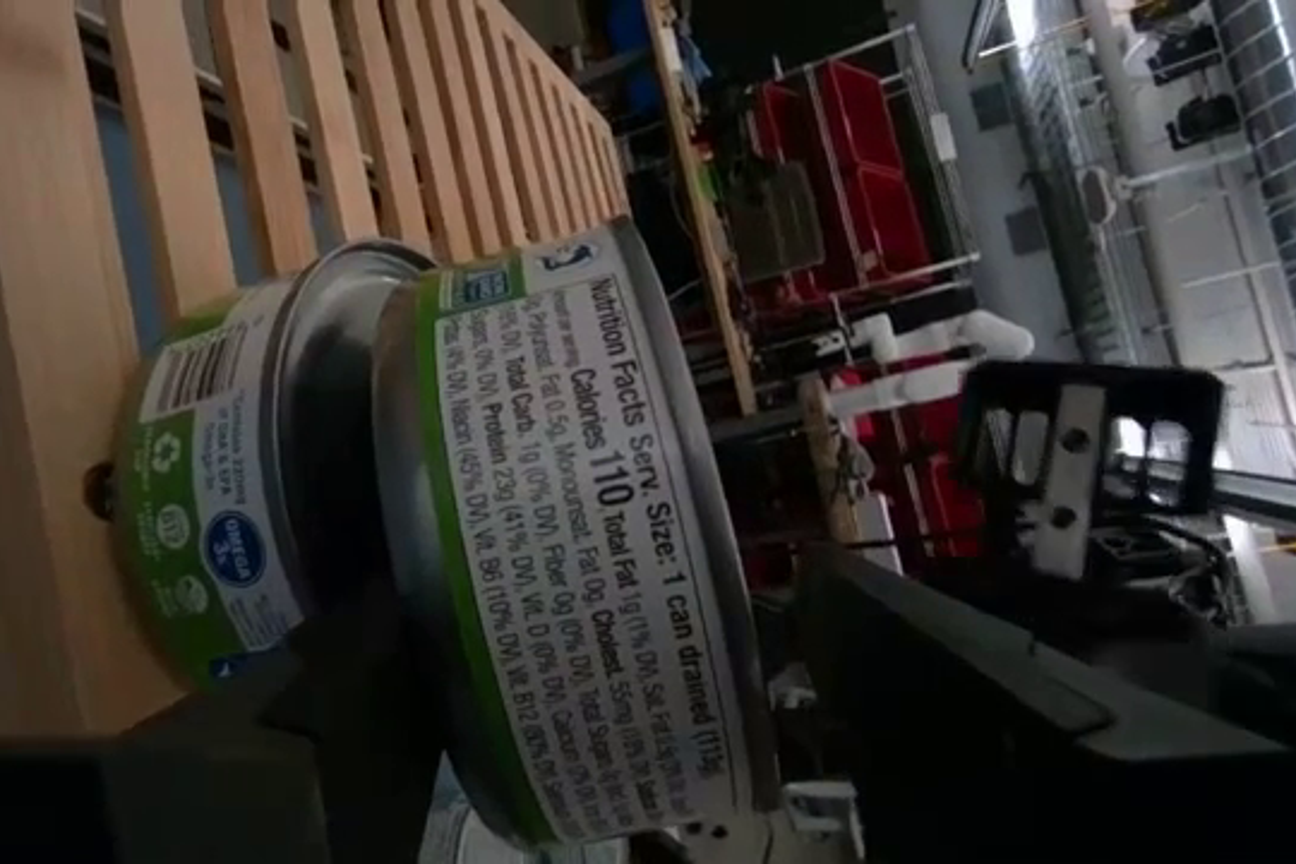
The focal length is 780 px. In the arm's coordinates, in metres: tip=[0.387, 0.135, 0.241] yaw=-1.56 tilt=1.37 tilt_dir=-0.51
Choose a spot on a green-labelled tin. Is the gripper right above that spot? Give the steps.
Green-labelled tin: at (558, 529)
Going straight down, the gripper lands at: (251, 648)
Error right in the image ~ -0.025 m (as if seen from straight overhead; perspective puts the point's pixel right of the landing spot)
Error up in the image ~ -0.007 m (as if seen from straight overhead; perspective puts the point's pixel above the landing spot)
Image right, in the arm's axes = (cos(yaw), sin(yaw)) = (cos(-1.56), sin(-1.56)) = (0.011, -1.000)
Image up, in the arm's axes = (-sin(yaw), cos(yaw)) = (1.000, 0.011)
Move = error right * image right + error up * image up = -0.025 * (0.011, -1.000) + (-0.007) * (1.000, 0.011) = (-0.007, 0.025) m
New position = tip + move = (0.387, 0.135) + (-0.007, 0.025) = (0.380, 0.160) m
Distance to move = sqrt((-0.007)**2 + 0.025**2) = 0.026 m
Lined up (within 0.02 m)? 0.026 >= 0.02, so no
